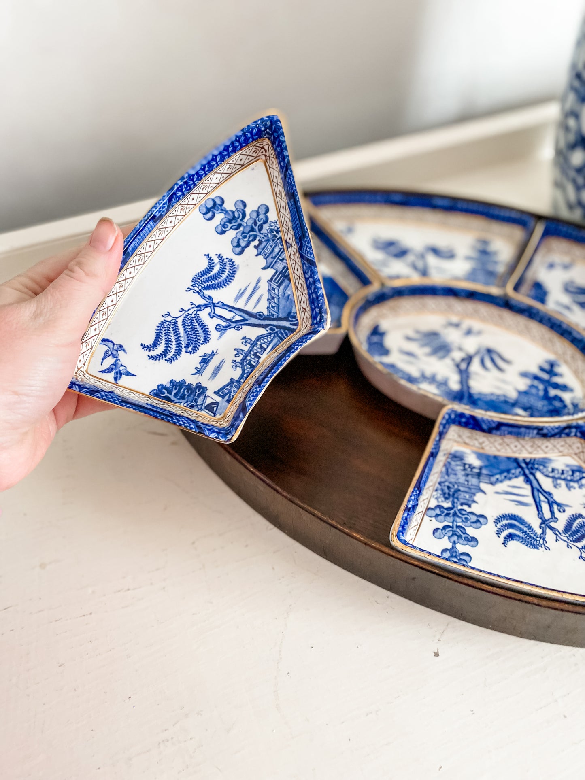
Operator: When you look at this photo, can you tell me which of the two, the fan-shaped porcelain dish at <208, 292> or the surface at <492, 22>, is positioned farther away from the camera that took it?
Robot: The surface at <492, 22>
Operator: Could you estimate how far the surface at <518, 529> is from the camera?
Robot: About 20.1 inches
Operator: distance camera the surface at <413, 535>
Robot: About 19.7 inches
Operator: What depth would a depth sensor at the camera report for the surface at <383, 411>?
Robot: About 22.0 inches
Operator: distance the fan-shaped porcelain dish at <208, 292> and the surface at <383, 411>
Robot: About 4.6 inches
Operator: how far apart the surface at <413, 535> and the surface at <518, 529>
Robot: About 2.2 inches
